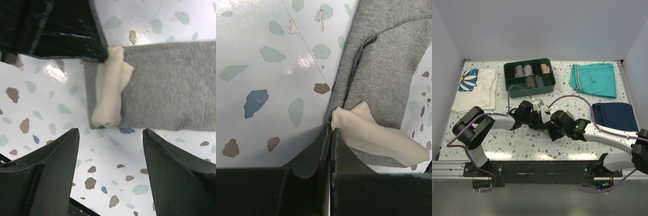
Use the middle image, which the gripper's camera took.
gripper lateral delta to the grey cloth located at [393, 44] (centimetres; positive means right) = 5.5
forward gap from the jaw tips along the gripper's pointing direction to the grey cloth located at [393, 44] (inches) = 2.8
